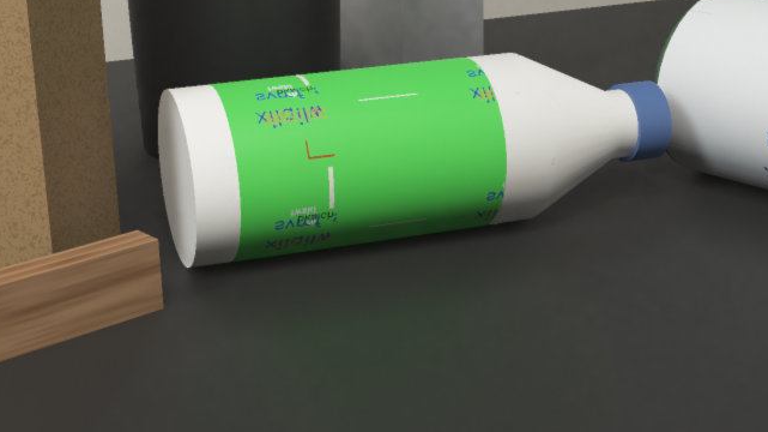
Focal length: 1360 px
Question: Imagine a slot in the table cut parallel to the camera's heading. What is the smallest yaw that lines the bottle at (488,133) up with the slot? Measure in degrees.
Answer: 70

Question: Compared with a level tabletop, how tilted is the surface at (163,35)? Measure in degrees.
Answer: 89

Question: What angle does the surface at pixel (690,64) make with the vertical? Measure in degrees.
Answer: 23

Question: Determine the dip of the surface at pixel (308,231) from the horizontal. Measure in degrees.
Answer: 59

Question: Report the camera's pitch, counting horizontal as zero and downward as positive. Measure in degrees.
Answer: 19

